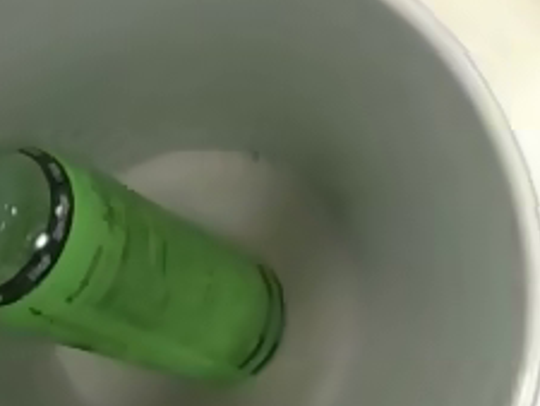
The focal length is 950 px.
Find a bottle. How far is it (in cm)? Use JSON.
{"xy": [39, 241], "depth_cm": 28.2}
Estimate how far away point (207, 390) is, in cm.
46.1
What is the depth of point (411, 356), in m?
0.34
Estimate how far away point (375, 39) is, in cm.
27.4
